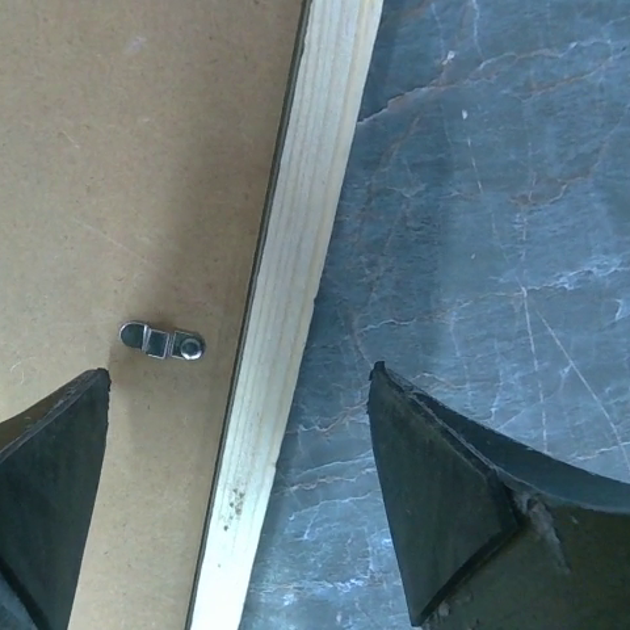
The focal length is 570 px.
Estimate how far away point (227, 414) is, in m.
0.16
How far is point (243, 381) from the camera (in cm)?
14.8
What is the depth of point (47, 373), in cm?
15.9
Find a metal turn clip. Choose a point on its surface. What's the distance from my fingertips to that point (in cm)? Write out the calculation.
Where the fingertips would meet: pixel (237, 381), depth: about 15.0 cm
Metal turn clip: pixel (163, 341), depth: about 15.4 cm
Ahead = object depth - fingertip depth = 15.4 - 15.0 = 0.4 cm
Right of the fingertips: about -2.0 cm
Down from the fingertips: about -1.0 cm
Total distance = sqrt(ahead^2 + right^2 + down^2) = sqrt(0.4^2 + (-2.0)^2 + (-1.0)^2) = 2.3 cm
